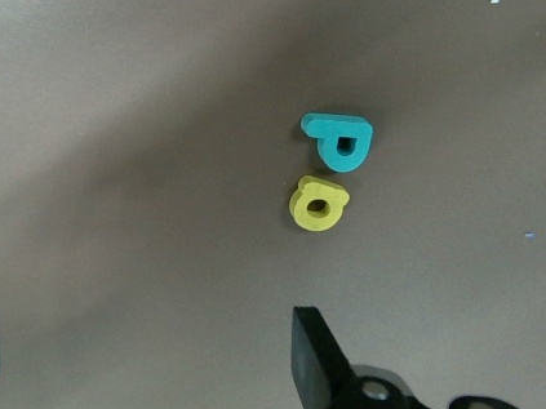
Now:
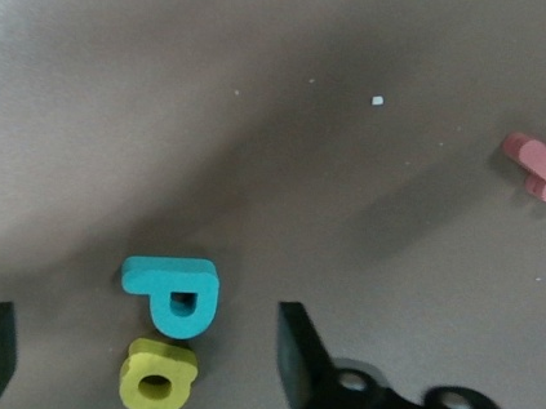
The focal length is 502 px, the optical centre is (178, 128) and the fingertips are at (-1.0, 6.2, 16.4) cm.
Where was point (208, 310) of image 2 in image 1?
[363, 151]
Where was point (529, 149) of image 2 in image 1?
out of view
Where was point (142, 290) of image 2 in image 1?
[318, 135]
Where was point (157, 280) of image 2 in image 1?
[328, 128]
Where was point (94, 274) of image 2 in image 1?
[281, 125]
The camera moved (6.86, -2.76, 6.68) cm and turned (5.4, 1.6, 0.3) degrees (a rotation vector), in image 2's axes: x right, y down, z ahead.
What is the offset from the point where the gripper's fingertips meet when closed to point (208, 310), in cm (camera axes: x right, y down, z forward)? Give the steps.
Same point in image 1: (363, 151)
Lens distortion: small
With the camera's turn undone = (363, 151) rotated by (-5.4, -1.6, -0.3) degrees = (349, 197)
Shift in x = 349 - 208 = 141 px
Pixels from centre = 349 - 178 = 171 px
Depth = (focal length × move right - pixels from centre × move ahead) / shift = (502 × 6.86 - 171 × 6.68) / 141 = (3443.72 - 1142.28) / 141 = 2301.44 / 141 = 16.3 cm
Right of the camera = (x - centre x) × depth / focal length = (208 - 178) × 16.3 / 502 = 1.0 cm
Down from the camera = (y - centre y) × depth / focal length = (310 - 128) × 16.3 / 502 = 5.9 cm
Offset = (right, down, depth) - fingertips = (1.0, 5.9, 16.3) - (-1.0, 6.2, 16.4) = (2.0, -0.3, -0.1) cm
Between the fingers? maybe
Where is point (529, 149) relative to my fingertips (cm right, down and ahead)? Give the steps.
Same point in image 1: out of view, so can't triangulate
Depth ≈ 15.9 cm
Right of the camera ≈ 11.3 cm
Down from the camera ≈ 0.7 cm
Offset = (right, down, depth) - fingertips = (11.3, 0.7, 15.9) - (-1.0, 6.2, 16.4) = (12.3, -5.5, -0.5) cm
Between the fingers? no
